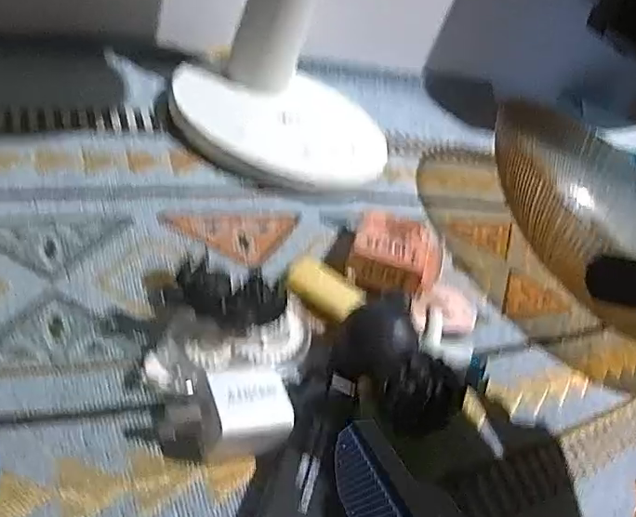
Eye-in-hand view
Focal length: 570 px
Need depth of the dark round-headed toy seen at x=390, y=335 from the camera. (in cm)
~23.3 cm
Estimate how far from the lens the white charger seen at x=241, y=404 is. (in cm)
~18.7 cm
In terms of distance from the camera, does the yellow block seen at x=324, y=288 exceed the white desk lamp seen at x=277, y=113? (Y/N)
N
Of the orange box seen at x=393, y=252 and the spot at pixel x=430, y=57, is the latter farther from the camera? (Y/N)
Y
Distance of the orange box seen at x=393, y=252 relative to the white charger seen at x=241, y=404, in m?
~0.133 m
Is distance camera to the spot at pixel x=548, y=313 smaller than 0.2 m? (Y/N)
N
